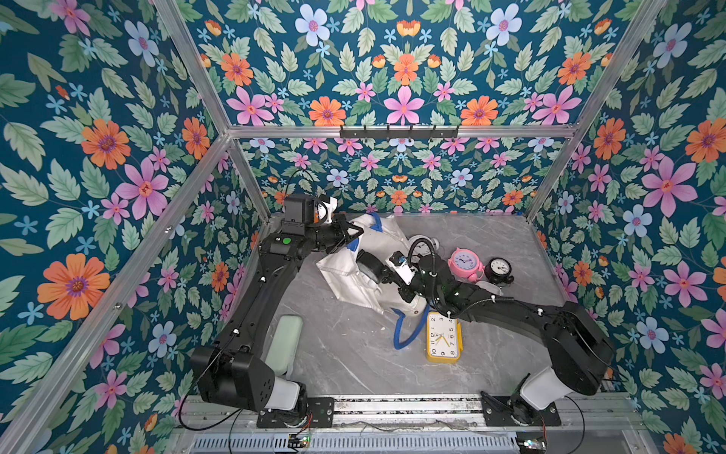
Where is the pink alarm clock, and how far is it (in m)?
(463, 262), 1.045 m
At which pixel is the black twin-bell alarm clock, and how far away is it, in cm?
(496, 271), 100.7 cm
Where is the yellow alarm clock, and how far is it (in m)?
(445, 338), 0.863 m
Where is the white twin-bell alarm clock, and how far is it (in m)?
(418, 244), 0.665 m
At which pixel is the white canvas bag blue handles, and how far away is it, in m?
(380, 233), 0.749 m
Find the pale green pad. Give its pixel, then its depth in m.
(283, 347), 0.847 m
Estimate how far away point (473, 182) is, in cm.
114.4
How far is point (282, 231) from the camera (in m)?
0.593
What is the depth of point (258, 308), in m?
0.460
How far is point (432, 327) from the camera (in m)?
0.883
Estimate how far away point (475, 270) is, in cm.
102.2
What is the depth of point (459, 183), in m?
1.149
